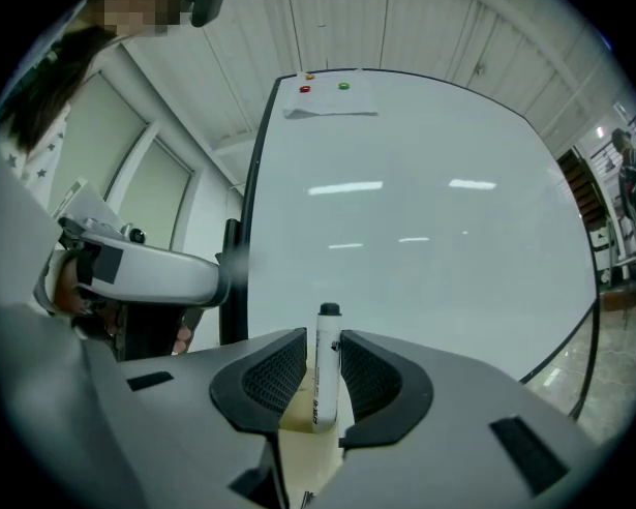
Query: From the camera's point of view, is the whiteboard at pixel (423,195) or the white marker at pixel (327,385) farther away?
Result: whiteboard
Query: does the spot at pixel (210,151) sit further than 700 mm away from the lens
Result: Yes
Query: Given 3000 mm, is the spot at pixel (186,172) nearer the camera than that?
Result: Yes
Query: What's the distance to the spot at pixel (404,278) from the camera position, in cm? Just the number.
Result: 16.7
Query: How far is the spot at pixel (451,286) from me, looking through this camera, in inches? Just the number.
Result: 6.0
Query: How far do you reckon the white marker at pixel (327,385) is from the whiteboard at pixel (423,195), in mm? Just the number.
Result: 246
